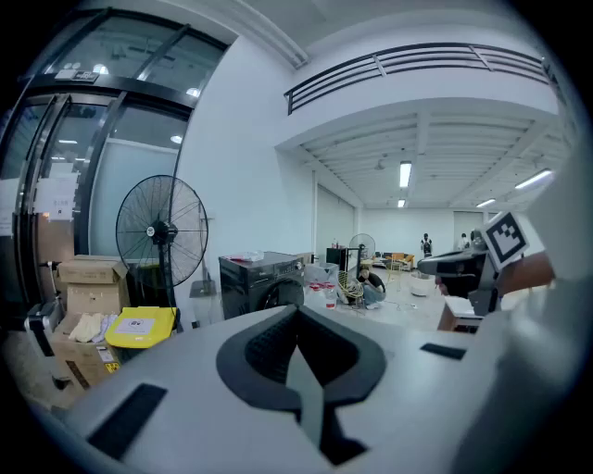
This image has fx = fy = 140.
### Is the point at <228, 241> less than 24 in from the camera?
no

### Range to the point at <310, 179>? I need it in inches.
Estimated at 110.5 in.

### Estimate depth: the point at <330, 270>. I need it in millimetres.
Roughly 2303 mm.

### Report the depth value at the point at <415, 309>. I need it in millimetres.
Somewhere near 2076 mm.

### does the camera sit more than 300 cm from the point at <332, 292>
no

